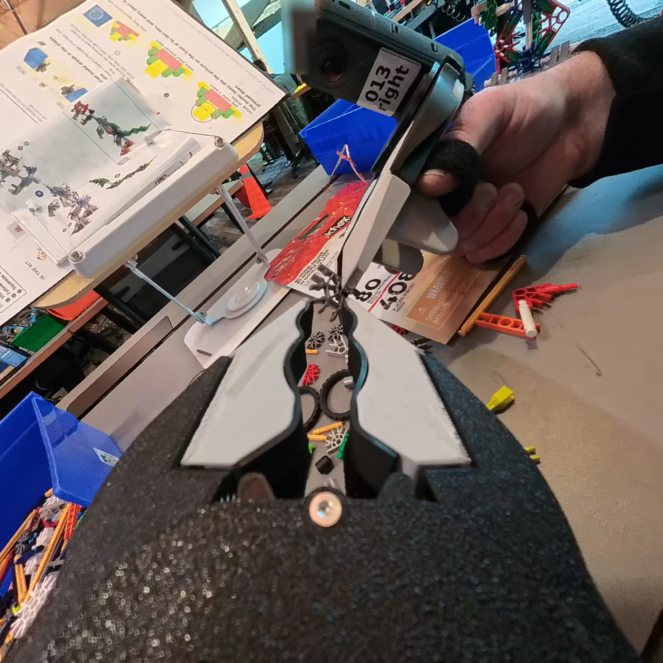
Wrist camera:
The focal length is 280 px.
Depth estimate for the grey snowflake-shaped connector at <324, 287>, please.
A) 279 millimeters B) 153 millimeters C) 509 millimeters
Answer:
B)
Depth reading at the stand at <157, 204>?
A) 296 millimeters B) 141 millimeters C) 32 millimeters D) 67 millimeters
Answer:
A)
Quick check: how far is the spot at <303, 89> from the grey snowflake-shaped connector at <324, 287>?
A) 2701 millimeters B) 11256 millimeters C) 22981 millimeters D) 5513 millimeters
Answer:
A)
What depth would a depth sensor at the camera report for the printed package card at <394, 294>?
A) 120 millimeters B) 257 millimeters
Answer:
B)
